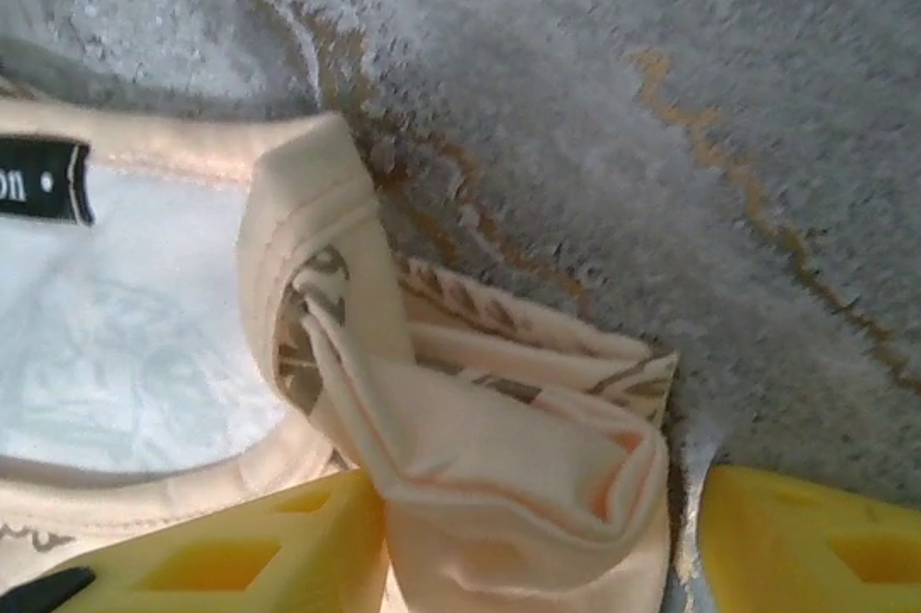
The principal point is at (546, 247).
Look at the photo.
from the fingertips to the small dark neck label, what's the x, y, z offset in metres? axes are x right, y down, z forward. (-0.093, -0.050, 0.026)
